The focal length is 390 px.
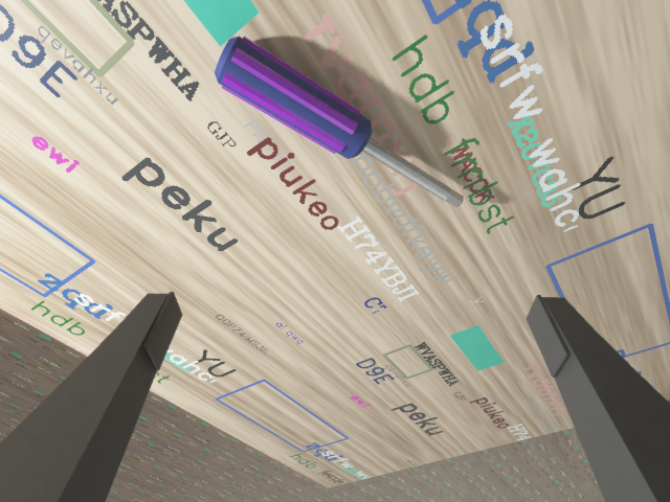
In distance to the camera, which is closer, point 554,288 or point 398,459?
point 554,288

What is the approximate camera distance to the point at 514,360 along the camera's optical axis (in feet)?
1.163

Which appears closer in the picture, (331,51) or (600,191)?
(331,51)

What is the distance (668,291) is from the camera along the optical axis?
0.295 metres

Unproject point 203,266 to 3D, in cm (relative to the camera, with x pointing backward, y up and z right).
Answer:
(-28.5, -1.1, -9.6)

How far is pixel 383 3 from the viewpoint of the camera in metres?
0.179

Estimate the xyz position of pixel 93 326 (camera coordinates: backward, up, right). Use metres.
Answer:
(-0.332, -0.064, -0.204)

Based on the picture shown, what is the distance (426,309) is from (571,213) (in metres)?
0.121

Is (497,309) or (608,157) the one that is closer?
(608,157)

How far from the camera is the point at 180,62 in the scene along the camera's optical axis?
0.196 metres

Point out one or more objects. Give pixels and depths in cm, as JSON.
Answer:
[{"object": "screwdriver", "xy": [311, 110], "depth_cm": 18.7}]

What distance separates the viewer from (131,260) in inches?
11.13

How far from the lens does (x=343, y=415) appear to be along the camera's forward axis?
0.424 metres

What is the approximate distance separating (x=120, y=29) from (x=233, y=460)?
104.96 inches

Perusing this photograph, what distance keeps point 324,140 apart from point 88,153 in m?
0.142

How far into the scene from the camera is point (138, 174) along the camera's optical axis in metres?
0.237

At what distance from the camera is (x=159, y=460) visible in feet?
7.926
